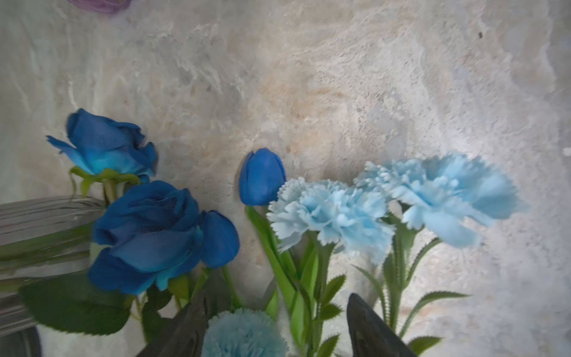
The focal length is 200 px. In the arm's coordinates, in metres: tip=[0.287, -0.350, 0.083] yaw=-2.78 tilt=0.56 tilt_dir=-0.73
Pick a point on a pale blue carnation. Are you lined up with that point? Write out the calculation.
Pale blue carnation: at (453, 187)
Spot straight below the gripper: (302, 254)
Gap right in the image ≈ 0.077 m
Gap up in the image ≈ 0.048 m
Image right, in the arm's axes = (cos(yaw), sin(yaw)) = (cos(-2.78), sin(-2.78)) = (-0.935, -0.354)
Image up, in the arm's axes = (-sin(yaw), cos(yaw)) = (0.354, -0.935)
Move = gap right × image right + gap up × image up = 0.077 × (-0.935, -0.354) + 0.048 × (0.354, -0.935) = (-0.055, -0.072) m
Target = tip + move = (0.287, -0.350) + (-0.055, -0.072) = (0.232, -0.422) m
Length of the move = √((-0.055)² + (-0.072)²) = 0.091 m
Lined up (within 0.02 m)? 0.091 ≥ 0.02, so no
